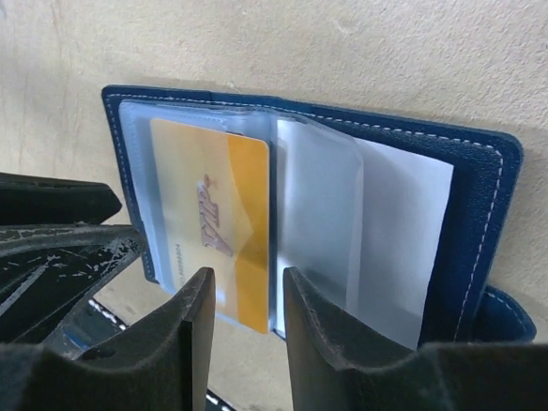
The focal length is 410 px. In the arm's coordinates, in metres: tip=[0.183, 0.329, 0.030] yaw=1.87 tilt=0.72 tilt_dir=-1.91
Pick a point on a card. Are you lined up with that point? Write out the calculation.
Card: pixel (213, 163)
Where the gripper would land if it went straight down: (261, 263)
Offset right in the image ≈ -0.020 m
Offset up in the image ≈ 0.037 m
Image right, in the arm's axes = (cos(yaw), sin(yaw)) = (cos(1.87), sin(1.87)) = (-0.295, 0.956)
Image up, in the arm's axes = (-sin(yaw), cos(yaw)) = (-0.956, -0.295)
Move = offset right · image right + offset up · image up = -0.020 · (-0.295, 0.956) + 0.037 · (-0.956, -0.295) = (-0.029, -0.030) m
Goal = tip + move = (0.183, 0.329) + (-0.029, -0.030) = (0.154, 0.299) m
Distance to move = √((-0.029)² + (-0.030)²) = 0.042 m
Lined up (within 0.02 m)? 0.042 ≥ 0.02, so no
